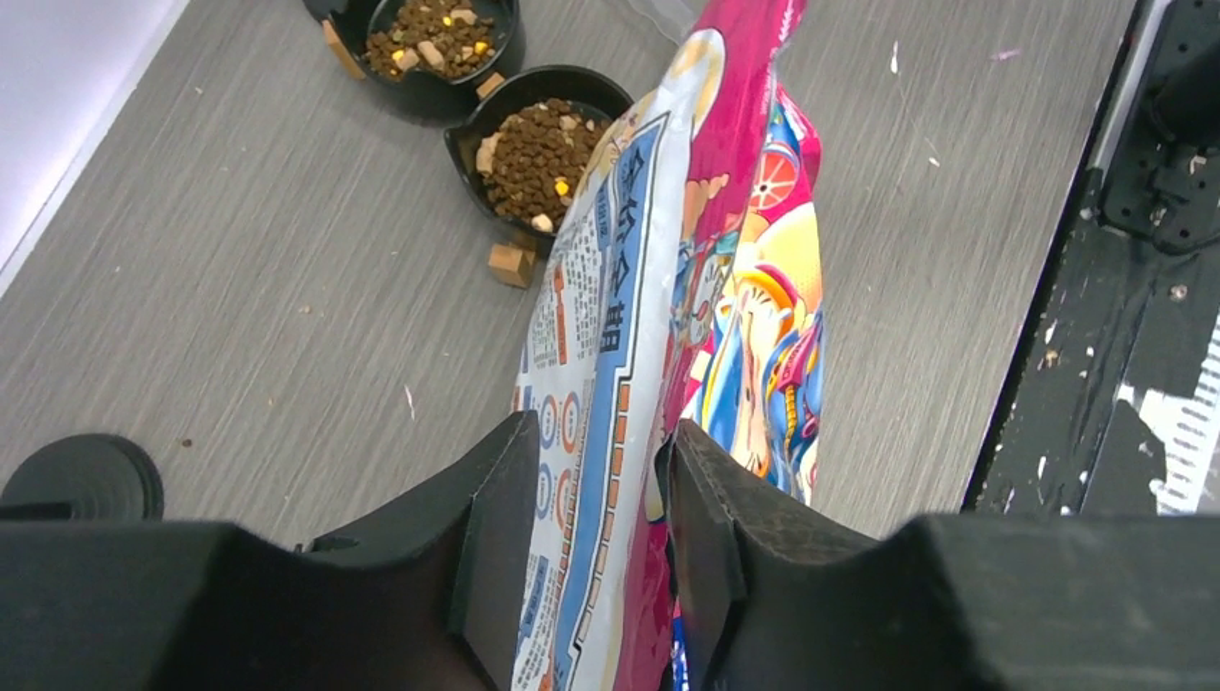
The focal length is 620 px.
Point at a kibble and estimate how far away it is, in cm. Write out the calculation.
Pixel: (531, 159)
Edge pixels: (506, 216), (561, 99)
Span in the image = √((561 − 506)² + (216 − 99)²) = 129 px
Physical span ≈ 9.6 cm
Distance from the camera = focal length × physical span / span in the image = 620 × 9.6 / 129 = 46.1 cm
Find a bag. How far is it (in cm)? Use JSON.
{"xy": [649, 231], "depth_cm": 17.7}
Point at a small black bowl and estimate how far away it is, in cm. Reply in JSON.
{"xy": [570, 82], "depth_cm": 43.7}
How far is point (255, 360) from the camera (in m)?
0.454
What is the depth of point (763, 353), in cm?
24.2
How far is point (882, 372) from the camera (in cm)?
43.3
